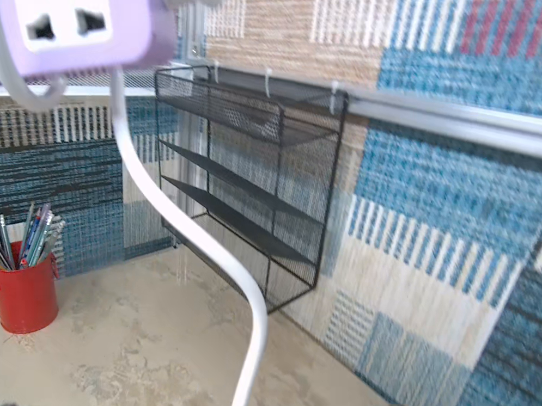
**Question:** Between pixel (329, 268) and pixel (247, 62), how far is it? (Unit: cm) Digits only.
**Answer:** 37.4

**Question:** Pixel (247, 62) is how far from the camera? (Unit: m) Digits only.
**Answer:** 0.694

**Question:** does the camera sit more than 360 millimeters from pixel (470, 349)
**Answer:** Yep

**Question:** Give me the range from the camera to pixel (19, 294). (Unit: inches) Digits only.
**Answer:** 20.1

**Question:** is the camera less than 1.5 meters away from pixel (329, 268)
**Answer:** Yep

